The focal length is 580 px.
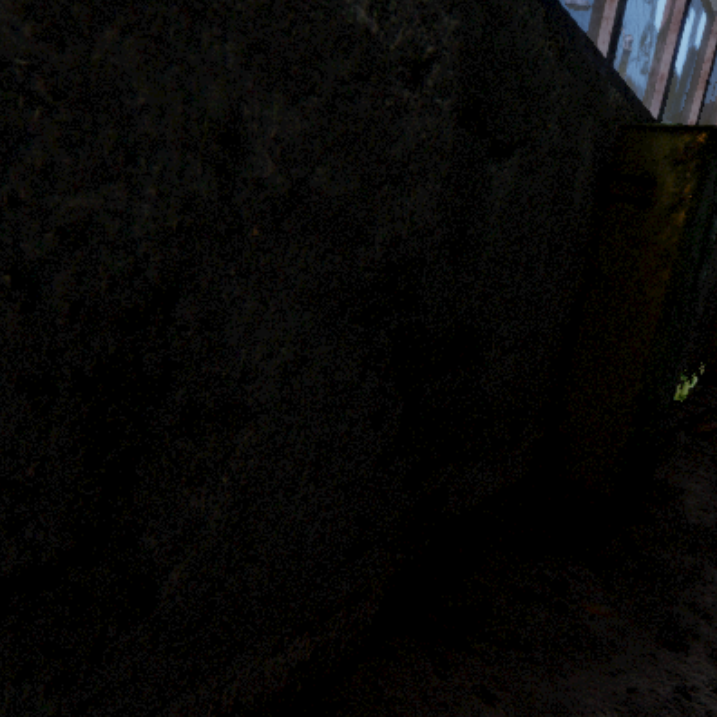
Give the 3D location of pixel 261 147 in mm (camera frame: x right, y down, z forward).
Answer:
(-212, -463, 1367)

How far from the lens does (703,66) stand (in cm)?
491

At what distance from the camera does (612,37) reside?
118 inches

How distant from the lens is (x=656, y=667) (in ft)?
8.07

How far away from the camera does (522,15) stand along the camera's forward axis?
215 centimetres

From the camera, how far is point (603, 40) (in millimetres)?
2992

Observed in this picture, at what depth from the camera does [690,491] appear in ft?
15.3

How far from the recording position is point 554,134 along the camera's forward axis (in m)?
2.62

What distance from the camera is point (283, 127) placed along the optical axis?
1404mm

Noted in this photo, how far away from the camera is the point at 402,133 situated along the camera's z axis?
69.3 inches
